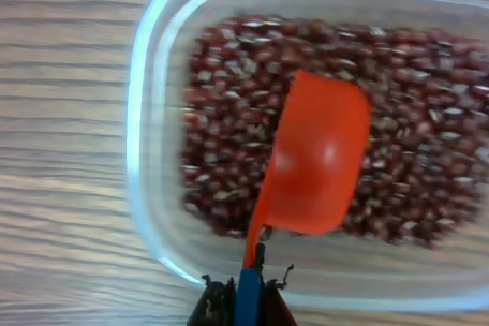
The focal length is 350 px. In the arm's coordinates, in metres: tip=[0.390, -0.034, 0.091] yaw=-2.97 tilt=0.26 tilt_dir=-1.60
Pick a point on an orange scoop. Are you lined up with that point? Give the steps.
Orange scoop: at (323, 131)
Going straight down, the gripper lands at: (245, 223)
Error right in the picture ≈ 0.025 m
Error up in the picture ≈ 0.044 m
Picture right, in the arm's axes = (cos(yaw), sin(yaw)) = (cos(-2.97), sin(-2.97)) = (-0.985, -0.171)
Picture up, in the arm's axes = (-sin(yaw), cos(yaw)) = (0.171, -0.985)
Move = error right × picture right + error up × picture up = 0.025 × (-0.985, -0.171) + 0.044 × (0.171, -0.985) = (-0.017, -0.048) m
Goal = tip + move = (0.390, -0.034) + (-0.017, -0.048) = (0.373, -0.082) m
Length of the move = √((-0.017)² + (-0.048)²) = 0.051 m
Lined up (within 0.02 m)? 0.051 ≥ 0.02, so no
